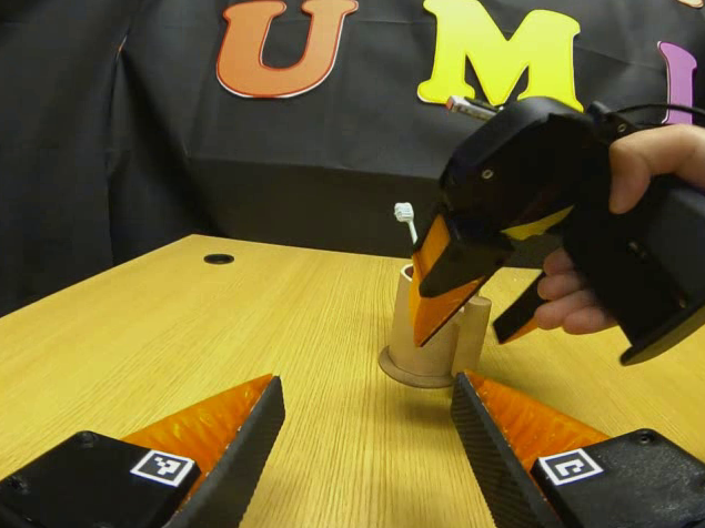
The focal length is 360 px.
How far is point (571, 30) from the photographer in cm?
49.5

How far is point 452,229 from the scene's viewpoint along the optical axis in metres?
0.17

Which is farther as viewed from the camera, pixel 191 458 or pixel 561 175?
pixel 561 175

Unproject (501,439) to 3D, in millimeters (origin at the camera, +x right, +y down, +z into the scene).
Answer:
(46, 66, 94)

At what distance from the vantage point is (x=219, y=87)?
0.59m

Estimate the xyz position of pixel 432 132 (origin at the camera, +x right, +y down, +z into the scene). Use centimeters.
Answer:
(14.8, -27.7, 60.6)

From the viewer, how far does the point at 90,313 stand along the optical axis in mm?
332

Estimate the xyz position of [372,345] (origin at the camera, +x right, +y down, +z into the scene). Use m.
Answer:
(0.020, 0.097, 0.362)

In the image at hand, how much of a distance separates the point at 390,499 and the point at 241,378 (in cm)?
16.7

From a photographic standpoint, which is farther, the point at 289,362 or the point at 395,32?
the point at 395,32

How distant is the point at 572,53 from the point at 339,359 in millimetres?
786

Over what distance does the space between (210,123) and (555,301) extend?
0.68m

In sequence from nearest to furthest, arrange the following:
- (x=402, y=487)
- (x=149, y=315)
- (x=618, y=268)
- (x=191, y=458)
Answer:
(x=191, y=458) → (x=618, y=268) → (x=402, y=487) → (x=149, y=315)

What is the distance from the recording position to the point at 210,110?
23.83 inches

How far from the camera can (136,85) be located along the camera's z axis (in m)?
0.55

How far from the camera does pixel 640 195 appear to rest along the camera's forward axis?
118 millimetres

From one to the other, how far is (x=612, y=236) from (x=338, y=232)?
1.892 feet

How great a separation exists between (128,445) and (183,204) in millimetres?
709

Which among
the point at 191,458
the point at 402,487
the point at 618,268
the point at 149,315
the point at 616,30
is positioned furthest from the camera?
the point at 616,30

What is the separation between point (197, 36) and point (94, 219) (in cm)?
48.1

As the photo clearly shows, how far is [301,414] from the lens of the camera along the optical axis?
0.803 ft

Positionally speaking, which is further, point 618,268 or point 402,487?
point 402,487

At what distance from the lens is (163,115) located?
23.13 inches
